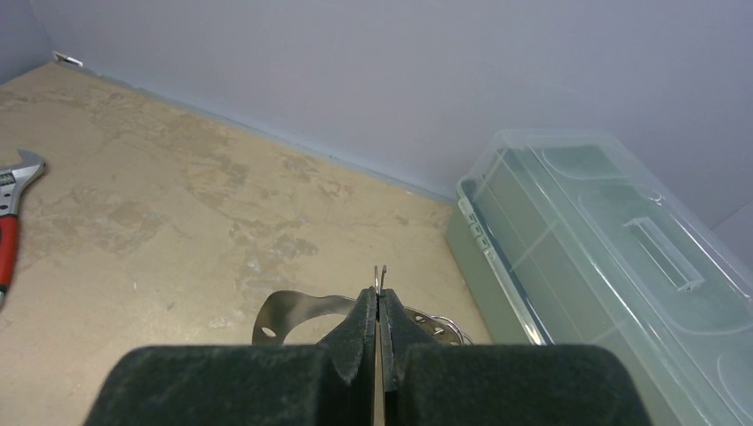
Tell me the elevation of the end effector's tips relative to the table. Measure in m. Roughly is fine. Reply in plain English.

The fingertips are 0.33 m off the table.

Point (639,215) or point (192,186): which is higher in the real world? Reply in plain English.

The one that's higher is point (639,215).

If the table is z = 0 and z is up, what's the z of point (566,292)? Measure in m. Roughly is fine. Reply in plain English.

Measured up from the table, point (566,292) is at 0.16 m.

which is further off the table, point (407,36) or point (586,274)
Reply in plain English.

Of point (407,36) and point (586,274), point (407,36) is higher.

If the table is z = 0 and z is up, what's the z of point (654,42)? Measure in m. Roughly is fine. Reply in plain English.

Point (654,42) is 0.32 m above the table.

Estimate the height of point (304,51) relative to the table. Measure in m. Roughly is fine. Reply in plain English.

Relative to the table, the height of point (304,51) is 0.16 m.

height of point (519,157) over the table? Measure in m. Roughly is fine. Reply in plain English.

Measured up from the table, point (519,157) is at 0.21 m.

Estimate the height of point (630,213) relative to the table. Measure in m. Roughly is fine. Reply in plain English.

Point (630,213) is 0.21 m above the table.

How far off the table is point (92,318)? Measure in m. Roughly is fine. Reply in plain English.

Relative to the table, the height of point (92,318) is 0.00 m.

